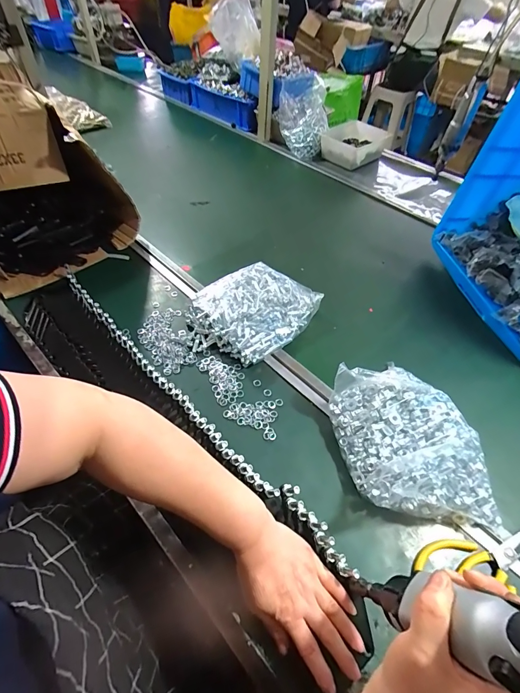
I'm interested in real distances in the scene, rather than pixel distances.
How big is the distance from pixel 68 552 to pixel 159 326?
415 mm

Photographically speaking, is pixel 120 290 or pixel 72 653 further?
pixel 120 290

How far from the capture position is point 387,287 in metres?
0.734

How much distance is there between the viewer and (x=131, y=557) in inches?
19.94

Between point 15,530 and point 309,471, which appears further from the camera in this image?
point 309,471

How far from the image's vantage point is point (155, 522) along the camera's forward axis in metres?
0.438

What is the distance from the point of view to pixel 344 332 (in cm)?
65.8

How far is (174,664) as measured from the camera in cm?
48.5

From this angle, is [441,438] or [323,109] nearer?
[441,438]

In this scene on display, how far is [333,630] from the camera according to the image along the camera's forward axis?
350 mm

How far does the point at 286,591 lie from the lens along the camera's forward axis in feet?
1.156

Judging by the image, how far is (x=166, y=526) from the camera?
432mm

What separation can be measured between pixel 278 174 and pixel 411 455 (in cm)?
91.7

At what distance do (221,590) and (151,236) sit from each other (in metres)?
0.819

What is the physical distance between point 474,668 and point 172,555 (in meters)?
0.314

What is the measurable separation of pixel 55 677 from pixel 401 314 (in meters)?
0.677

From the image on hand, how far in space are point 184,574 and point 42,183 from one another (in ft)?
2.267

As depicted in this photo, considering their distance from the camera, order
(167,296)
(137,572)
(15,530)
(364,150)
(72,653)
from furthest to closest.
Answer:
(364,150) → (167,296) → (137,572) → (15,530) → (72,653)

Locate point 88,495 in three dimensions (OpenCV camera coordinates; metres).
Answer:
(-0.283, 0.246, 0.579)

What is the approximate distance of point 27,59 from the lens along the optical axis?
0.713 meters

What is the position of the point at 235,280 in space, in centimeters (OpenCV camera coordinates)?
(-4.8, -13.0, 69.0)

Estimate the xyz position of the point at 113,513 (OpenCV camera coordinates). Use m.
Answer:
(-0.236, 0.269, 0.563)

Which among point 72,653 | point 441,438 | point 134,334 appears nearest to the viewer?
point 72,653
